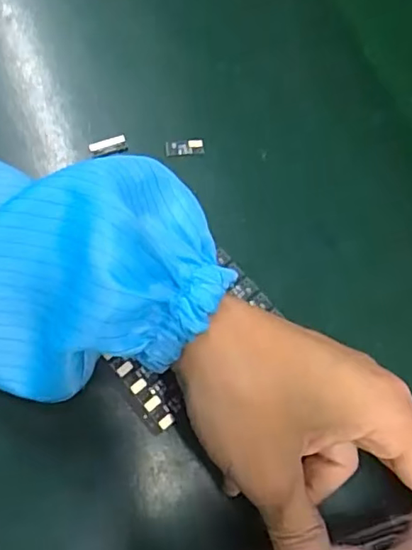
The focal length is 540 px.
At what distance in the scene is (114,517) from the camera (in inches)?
9.48

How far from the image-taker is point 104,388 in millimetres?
249

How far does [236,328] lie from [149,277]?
1.42 inches

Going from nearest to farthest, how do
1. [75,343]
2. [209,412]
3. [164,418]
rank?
1. [75,343]
2. [209,412]
3. [164,418]

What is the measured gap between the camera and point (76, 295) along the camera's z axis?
17.7 centimetres

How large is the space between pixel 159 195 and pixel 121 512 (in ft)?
0.459

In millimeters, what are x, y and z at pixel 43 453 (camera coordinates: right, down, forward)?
(-74, 80, 240)

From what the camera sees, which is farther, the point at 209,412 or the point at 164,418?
the point at 164,418

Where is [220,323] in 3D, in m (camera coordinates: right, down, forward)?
(0.003, 0.017, 0.193)

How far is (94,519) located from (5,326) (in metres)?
0.102

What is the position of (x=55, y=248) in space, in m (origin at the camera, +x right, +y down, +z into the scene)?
(-0.054, -0.009, 0.185)

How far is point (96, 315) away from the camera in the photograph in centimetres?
17.3

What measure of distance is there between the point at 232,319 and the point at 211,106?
1.119 ft

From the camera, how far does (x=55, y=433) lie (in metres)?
0.243

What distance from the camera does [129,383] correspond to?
25.1 centimetres

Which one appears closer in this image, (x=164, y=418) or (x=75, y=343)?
(x=75, y=343)

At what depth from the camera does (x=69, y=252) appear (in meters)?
0.182

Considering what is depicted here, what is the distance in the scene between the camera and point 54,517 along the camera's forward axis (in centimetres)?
23.6

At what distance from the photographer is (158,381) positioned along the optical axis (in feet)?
0.829

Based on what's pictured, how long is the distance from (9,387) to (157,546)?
0.099m

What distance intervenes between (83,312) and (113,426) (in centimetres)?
9.2

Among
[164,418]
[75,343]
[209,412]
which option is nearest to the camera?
[75,343]
